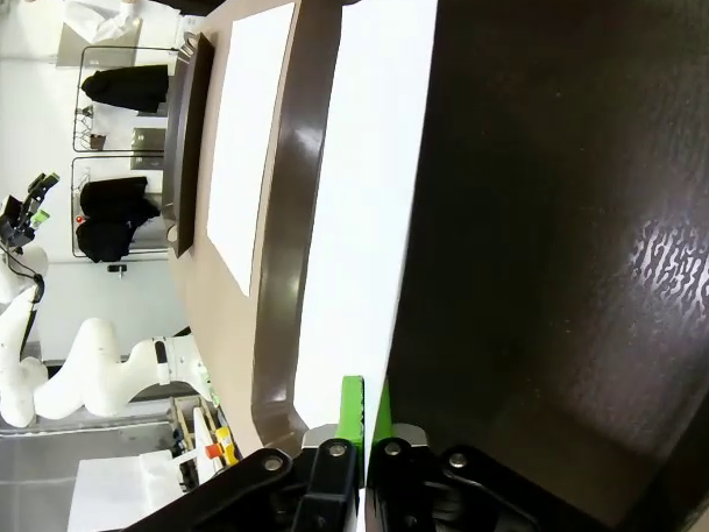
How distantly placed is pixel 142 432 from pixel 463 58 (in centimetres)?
468.8

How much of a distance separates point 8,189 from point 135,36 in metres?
2.052

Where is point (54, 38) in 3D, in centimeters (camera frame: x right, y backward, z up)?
(-296.0, -293.2, 225.3)

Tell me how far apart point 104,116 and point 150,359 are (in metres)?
3.683

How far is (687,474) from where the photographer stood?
0.299ft

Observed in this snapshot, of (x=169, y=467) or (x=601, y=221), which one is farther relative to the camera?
(x=169, y=467)

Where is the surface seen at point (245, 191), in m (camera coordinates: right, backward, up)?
(-0.121, -0.452, 0.083)

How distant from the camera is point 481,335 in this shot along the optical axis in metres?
0.172

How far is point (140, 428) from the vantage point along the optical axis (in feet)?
12.592

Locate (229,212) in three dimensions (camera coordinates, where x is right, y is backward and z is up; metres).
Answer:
(-0.153, -0.500, 0.066)

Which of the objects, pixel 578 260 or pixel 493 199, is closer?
pixel 578 260

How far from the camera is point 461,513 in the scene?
9.0cm

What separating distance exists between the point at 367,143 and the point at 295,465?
0.544 ft

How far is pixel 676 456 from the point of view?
0.314 ft

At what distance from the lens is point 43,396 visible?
873 mm

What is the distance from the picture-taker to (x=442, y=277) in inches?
7.52

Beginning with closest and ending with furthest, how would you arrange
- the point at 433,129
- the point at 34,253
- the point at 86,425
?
the point at 433,129 → the point at 34,253 → the point at 86,425

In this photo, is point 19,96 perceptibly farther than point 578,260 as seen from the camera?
Yes

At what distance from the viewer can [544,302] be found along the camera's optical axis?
145mm

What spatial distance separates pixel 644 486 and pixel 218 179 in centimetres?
56.7

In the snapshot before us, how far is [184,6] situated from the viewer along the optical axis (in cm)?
171.2

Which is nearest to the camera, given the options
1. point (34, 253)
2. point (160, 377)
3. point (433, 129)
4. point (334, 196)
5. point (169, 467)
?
point (433, 129)

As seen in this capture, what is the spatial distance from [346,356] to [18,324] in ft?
3.406
